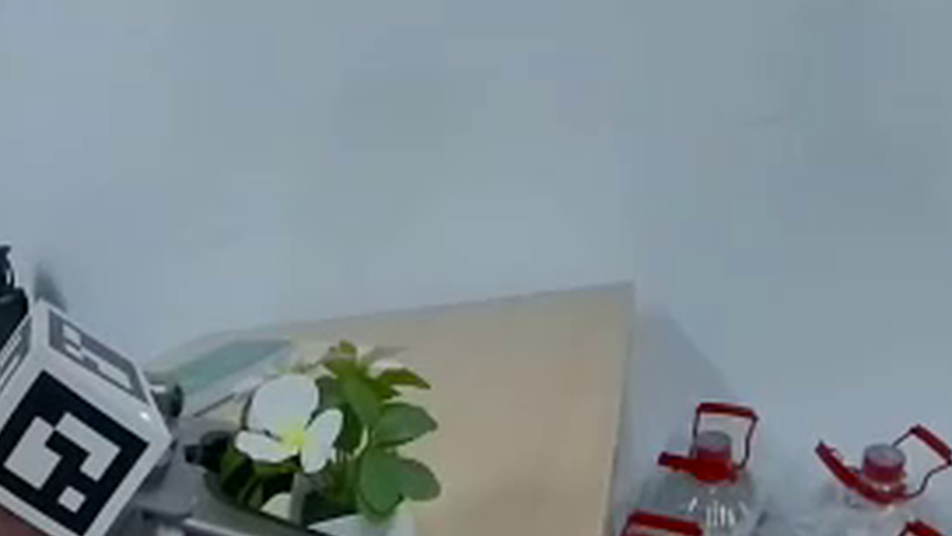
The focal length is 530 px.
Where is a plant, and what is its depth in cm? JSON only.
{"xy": [323, 439], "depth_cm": 24.5}
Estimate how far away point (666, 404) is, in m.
0.904
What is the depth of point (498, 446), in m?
0.422
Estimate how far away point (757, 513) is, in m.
0.709
